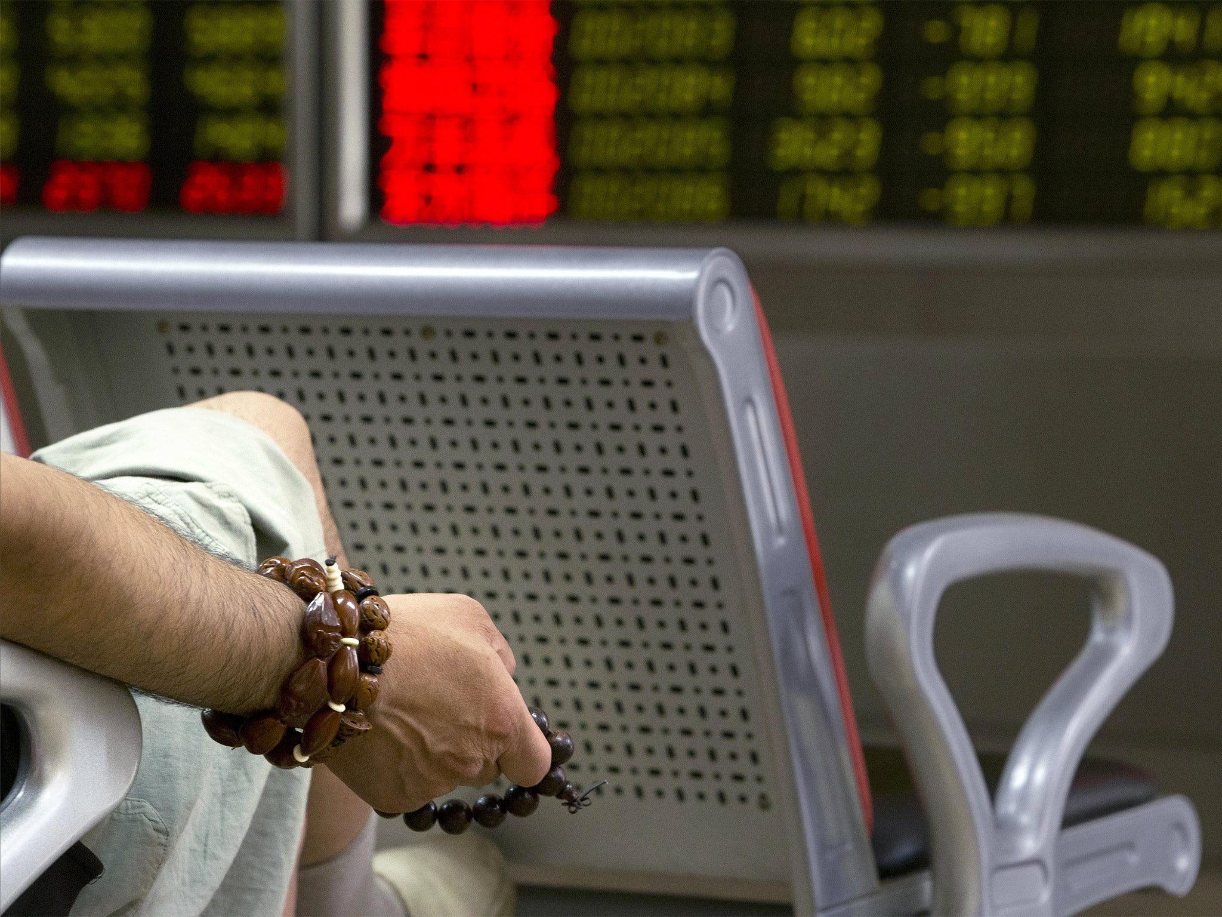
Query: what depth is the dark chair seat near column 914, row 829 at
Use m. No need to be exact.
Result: about 1.69 metres
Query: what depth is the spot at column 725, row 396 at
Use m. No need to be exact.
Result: about 1.48 metres
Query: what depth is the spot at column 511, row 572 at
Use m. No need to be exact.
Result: about 1.67 metres
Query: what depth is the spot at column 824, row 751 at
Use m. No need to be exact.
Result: about 1.59 metres
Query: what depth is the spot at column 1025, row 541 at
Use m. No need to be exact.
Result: about 1.69 metres
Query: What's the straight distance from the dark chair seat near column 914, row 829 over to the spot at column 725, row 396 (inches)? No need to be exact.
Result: about 17 inches
